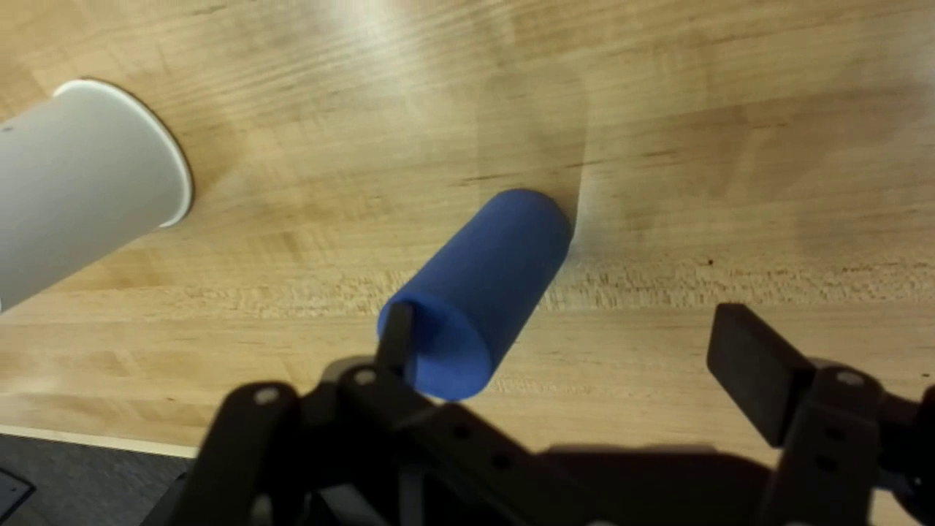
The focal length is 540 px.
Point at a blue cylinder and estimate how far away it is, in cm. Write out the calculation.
Pixel: (497, 269)
Edges: (440, 250), (520, 331)
Apparent size = √((520 − 440)² + (331 − 250)²) = 114 px
Real size ≈ 3.5 cm
Depth = focal length × real size / apparent size = 540 × 3.5 / 114 = 16.6 cm
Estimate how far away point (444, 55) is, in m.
0.18
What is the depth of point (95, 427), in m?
0.47
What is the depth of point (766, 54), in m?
0.15
